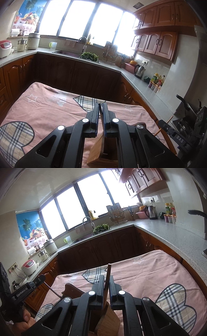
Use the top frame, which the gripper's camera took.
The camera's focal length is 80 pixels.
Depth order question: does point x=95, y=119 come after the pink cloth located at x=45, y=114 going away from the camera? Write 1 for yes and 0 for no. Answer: 0
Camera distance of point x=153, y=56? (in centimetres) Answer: The depth is 104 centimetres.
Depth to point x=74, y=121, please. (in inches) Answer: Looks like 11 inches.
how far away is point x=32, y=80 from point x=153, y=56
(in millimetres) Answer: That's roughly 2076 millimetres.
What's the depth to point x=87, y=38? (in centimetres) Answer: About 143 centimetres.
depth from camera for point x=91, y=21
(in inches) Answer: Its depth is about 55 inches.
